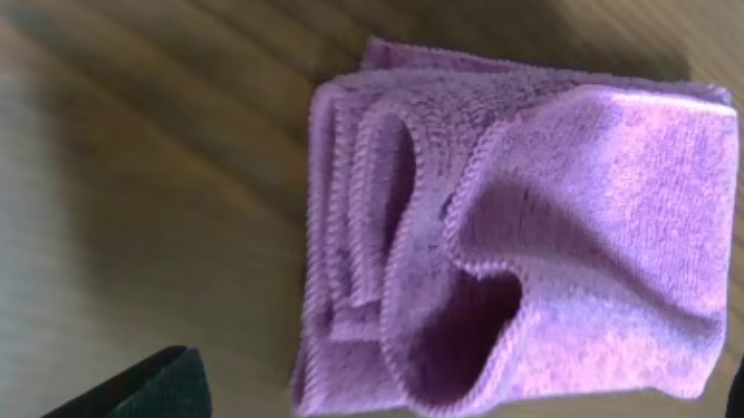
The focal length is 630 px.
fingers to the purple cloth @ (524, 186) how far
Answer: 3.2 in
